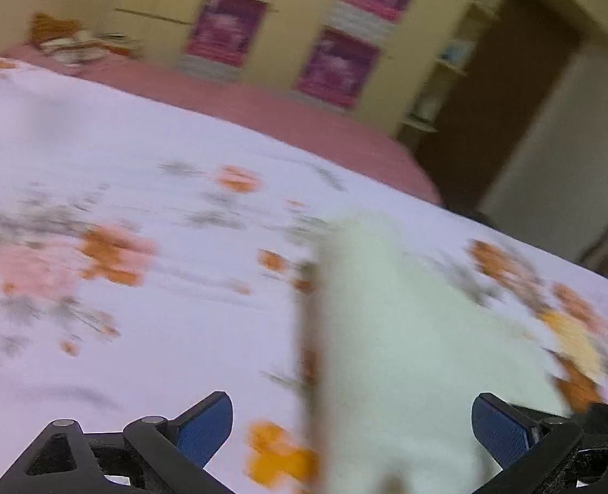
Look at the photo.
* **closer one (the spot at 486,164, the spot at 295,34):** the spot at 295,34
* **closer one (the spot at 134,346, the spot at 562,117):** the spot at 134,346
* **camera depth of the spot at 392,28:** 2.2 metres
* **distance between the spot at 565,33 and the spot at 295,34:** 2.2 metres
* **distance from camera to the spot at 565,33:** 2.5 metres
* **distance camera to the spot at 509,223:** 3.2 metres
